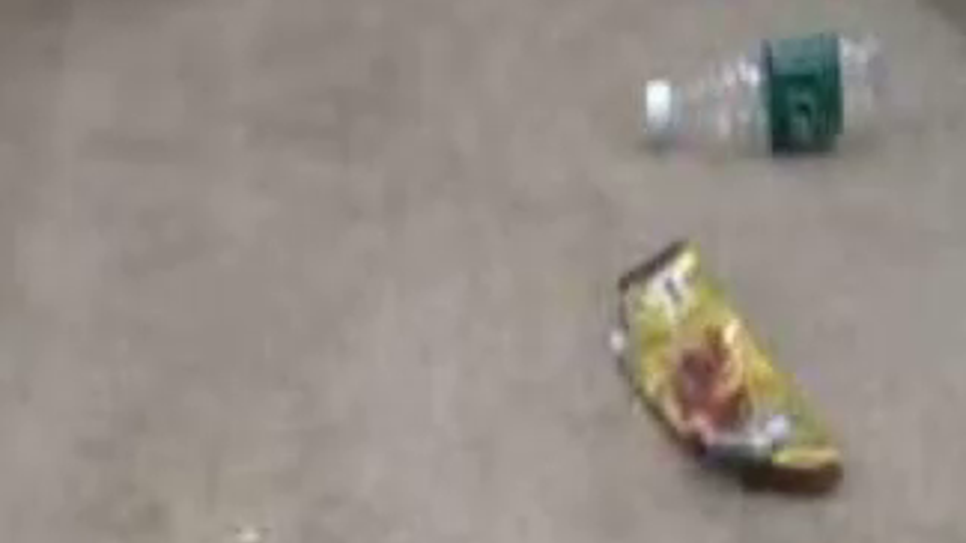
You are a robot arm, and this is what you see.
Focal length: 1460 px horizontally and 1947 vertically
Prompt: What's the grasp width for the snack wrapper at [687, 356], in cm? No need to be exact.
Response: Approximately 8 centimeters.

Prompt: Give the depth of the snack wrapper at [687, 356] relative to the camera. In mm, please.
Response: Approximately 899 millimeters.

